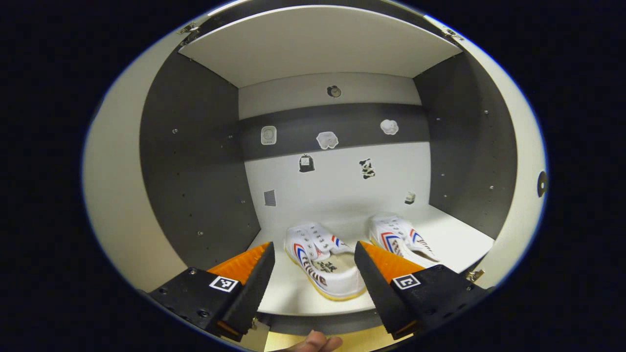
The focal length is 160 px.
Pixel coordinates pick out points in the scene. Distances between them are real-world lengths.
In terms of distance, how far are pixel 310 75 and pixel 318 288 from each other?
17.81 inches

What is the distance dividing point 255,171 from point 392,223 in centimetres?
31.3

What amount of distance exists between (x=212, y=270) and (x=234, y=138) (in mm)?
302

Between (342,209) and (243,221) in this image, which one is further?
(342,209)

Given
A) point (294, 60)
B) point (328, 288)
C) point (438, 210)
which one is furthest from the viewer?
point (438, 210)

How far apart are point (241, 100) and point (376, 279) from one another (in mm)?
425

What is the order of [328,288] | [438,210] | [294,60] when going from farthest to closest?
1. [438,210]
2. [294,60]
3. [328,288]

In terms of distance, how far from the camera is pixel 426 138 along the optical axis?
1.040 feet

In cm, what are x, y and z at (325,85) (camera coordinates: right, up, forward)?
(3.1, 23.6, 29.6)

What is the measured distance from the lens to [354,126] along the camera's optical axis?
318mm

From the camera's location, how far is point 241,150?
0.331 m

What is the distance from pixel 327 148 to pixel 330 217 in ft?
0.613

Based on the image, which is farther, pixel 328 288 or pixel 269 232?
pixel 269 232

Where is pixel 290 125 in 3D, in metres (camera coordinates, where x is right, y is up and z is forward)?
(-0.048, 0.129, 0.318)

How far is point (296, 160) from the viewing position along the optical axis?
13.27 inches

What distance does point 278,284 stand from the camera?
179 millimetres

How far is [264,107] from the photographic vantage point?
0.308 m

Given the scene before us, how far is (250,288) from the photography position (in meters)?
0.067

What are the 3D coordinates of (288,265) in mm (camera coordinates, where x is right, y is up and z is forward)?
(-41, -173, 229)

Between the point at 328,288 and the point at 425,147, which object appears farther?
the point at 425,147

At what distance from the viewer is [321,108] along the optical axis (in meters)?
0.309

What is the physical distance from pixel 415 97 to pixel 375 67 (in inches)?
5.41

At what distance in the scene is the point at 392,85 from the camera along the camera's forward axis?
28.7 cm
